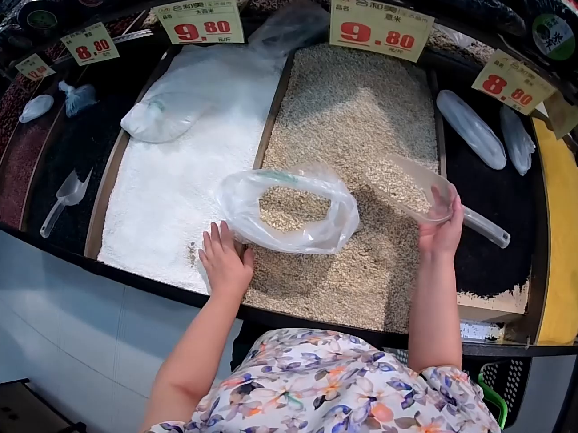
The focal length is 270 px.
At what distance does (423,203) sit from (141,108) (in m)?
0.664

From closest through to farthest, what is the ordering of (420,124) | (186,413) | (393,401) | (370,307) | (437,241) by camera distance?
(393,401)
(186,413)
(437,241)
(370,307)
(420,124)

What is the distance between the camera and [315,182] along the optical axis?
442 millimetres

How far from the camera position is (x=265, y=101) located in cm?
61.8

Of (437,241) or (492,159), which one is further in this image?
(492,159)

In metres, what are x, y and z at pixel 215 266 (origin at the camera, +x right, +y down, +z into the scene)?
(-0.137, 0.091, 0.490)

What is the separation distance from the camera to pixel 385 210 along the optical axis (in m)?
0.558

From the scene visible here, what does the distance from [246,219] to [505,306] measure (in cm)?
69.0

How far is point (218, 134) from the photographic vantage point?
632 mm

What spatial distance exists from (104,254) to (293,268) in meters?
0.489

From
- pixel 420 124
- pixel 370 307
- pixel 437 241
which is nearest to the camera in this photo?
pixel 437 241

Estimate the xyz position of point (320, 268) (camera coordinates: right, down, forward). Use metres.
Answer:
(0.064, 0.105, 0.544)

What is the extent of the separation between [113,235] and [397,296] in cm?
69.3

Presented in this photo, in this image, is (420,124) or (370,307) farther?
(420,124)

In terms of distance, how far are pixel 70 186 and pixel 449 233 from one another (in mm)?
977

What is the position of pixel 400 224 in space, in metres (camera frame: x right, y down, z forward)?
(0.241, 0.013, 0.559)

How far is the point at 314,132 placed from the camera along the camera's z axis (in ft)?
1.830

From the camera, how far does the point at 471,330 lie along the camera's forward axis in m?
0.594

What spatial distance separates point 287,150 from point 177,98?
332mm

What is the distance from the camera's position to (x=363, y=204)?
55.3 centimetres

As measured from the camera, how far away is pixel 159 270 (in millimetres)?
568

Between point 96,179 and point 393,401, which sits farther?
point 96,179

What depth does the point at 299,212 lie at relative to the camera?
50.4 centimetres
